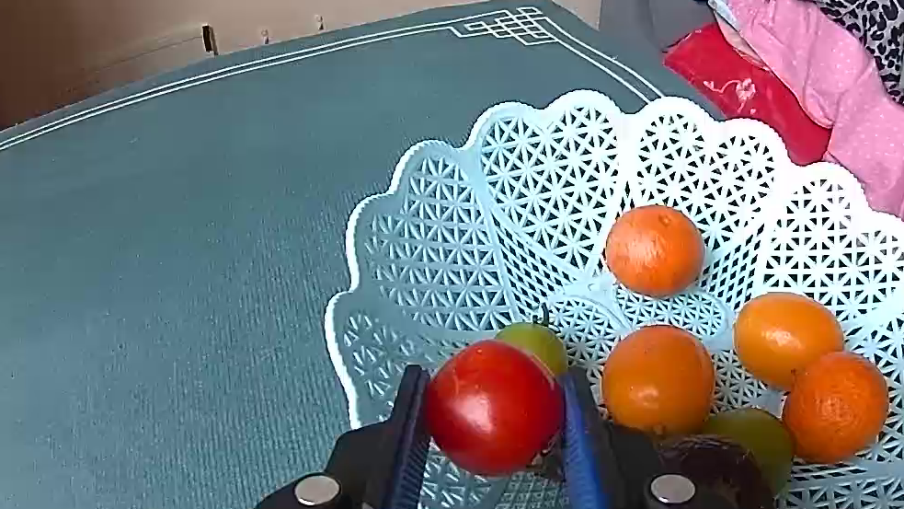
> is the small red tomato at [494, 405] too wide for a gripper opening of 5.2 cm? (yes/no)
No
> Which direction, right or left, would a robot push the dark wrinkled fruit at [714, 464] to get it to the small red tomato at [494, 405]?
Left
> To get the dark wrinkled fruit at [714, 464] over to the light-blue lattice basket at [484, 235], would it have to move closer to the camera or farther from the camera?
Farther
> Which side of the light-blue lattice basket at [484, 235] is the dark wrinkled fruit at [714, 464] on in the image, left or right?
Right
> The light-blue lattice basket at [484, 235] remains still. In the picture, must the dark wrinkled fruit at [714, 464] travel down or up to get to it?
Up
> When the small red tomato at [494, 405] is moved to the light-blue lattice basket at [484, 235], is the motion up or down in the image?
Up
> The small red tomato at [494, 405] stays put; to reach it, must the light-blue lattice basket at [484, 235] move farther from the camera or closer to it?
Closer
